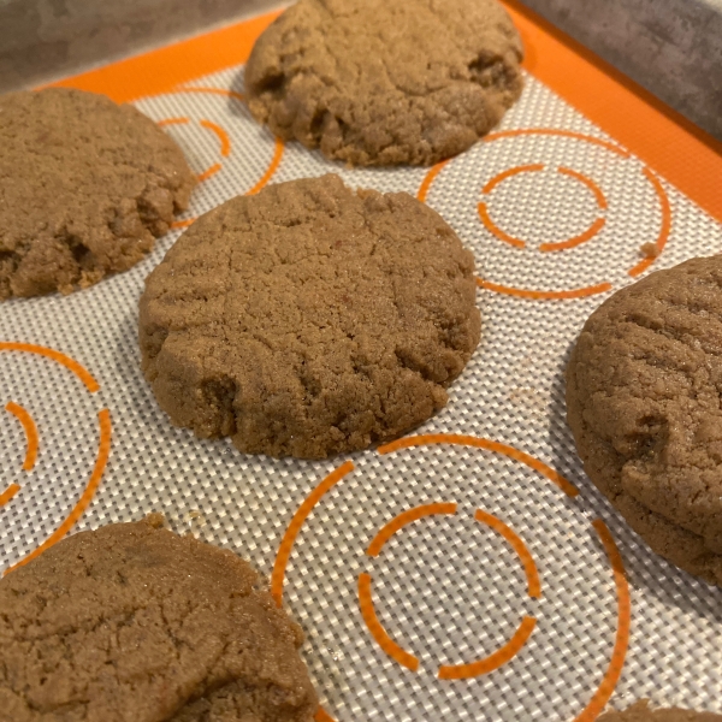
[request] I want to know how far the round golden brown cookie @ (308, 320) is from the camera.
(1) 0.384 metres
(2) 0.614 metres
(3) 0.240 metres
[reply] 3
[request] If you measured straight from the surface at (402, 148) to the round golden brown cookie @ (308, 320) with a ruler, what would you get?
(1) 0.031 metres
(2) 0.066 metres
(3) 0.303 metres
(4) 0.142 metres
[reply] 2
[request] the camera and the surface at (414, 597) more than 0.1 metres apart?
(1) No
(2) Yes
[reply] 2
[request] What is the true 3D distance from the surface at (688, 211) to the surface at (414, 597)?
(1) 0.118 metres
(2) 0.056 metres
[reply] 1
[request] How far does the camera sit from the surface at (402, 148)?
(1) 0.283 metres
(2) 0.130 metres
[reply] 1
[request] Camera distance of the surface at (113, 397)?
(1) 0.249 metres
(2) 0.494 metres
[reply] 1
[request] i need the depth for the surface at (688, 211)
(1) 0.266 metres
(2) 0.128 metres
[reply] 1
